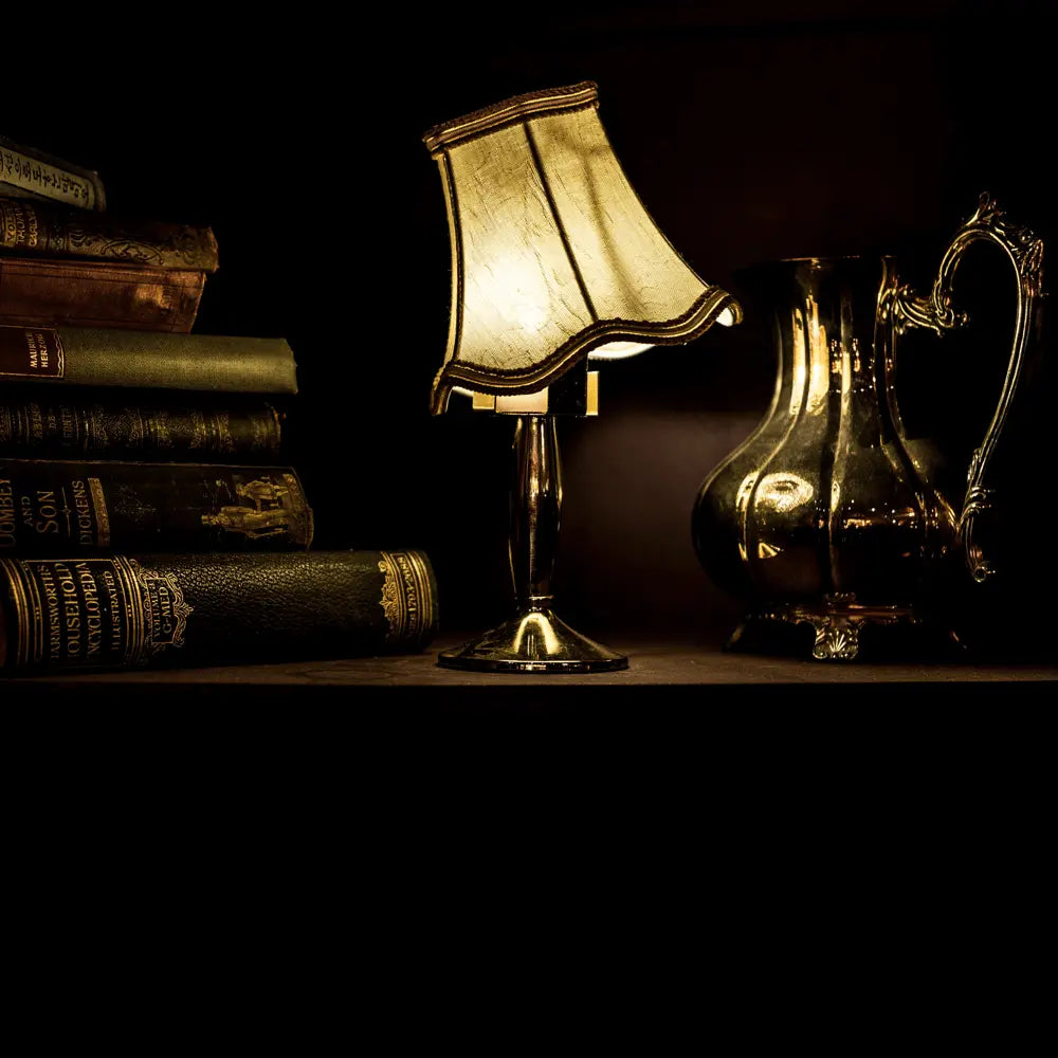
how far the ornate jug handle at column 947, row 318 from the lamp base at column 532, row 650
Report lengths in m.
0.31 m
Distance of the jug foot at column 841, row 632 from the lens? Report lengths in m.
1.18 m
Estimate how far from the lens the table lamp at column 550, row 323 is. Report lengths in m.
1.10 m
Depth estimate for the lamp base at column 532, row 650, please. Report lengths in m.
1.13 m
